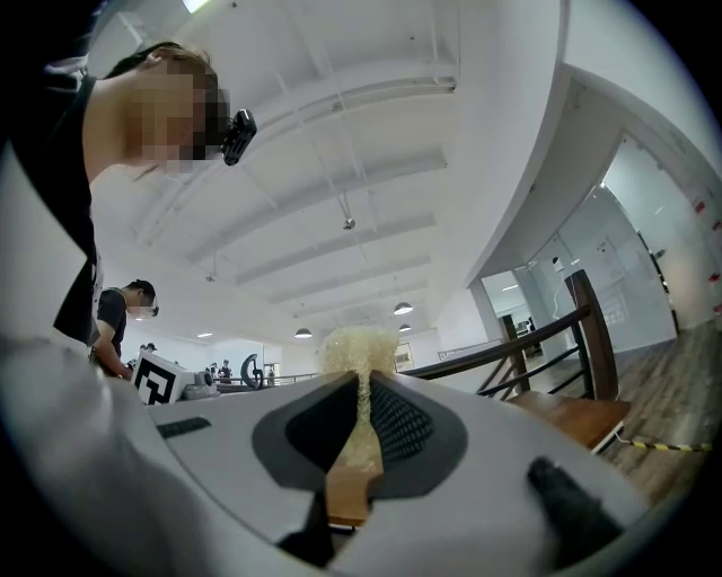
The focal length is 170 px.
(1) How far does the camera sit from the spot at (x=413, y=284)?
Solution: 21.3 ft
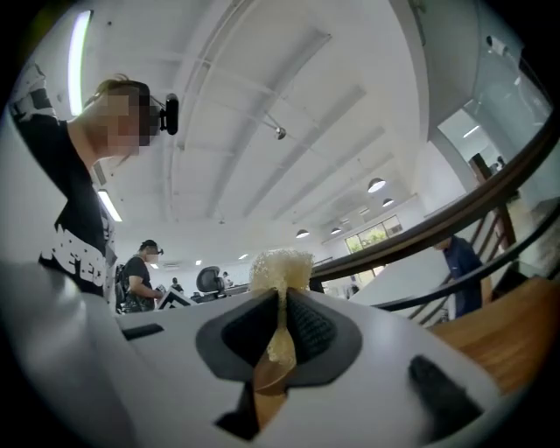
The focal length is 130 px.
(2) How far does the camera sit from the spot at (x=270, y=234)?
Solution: 21.7 ft
